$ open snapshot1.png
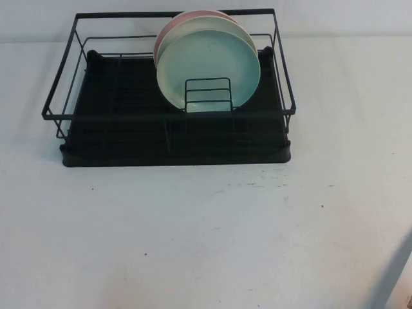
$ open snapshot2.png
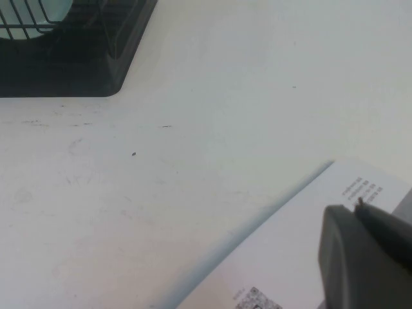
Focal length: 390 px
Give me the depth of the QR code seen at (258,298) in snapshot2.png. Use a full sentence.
The QR code seen at (258,298) in snapshot2.png lies at roughly 22.7 cm from the camera.

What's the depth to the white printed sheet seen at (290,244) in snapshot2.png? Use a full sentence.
The photo places the white printed sheet seen at (290,244) in snapshot2.png at a depth of 25.5 cm.

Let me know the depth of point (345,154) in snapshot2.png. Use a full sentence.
The distance from the camera to point (345,154) in snapshot2.png is 32.3 cm.

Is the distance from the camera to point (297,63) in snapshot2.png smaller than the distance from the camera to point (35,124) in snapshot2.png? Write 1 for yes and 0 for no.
0

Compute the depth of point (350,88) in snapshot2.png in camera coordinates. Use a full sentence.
The camera sees point (350,88) in snapshot2.png at a depth of 39.7 cm.

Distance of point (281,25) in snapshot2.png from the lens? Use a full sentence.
Along the camera's viewing axis, point (281,25) in snapshot2.png is 52.7 cm out.

